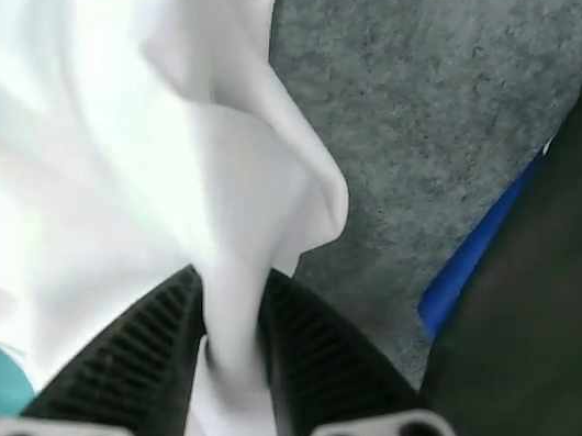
Of pixel (431, 234) and the white shirt @ (82, 137), the one with the larger depth is pixel (431, 234).
From the viewpoint of this photo, pixel (468, 325) is 189 mm away.
distance from pixel (98, 395) to the white shirt @ (82, 137) is roughly 107 mm
The estimated distance from pixel (426, 31) to pixel (431, 234) is 79 mm.
Looking through the camera, pixel (98, 395) is about 85 mm away.
The distance of pixel (271, 42) from pixel (435, 174) is about 80 mm.
Pixel (417, 192) lies at a distance from pixel (468, 325) of about 53 mm.
The image puts pixel (417, 192) at a depth of 200 mm.
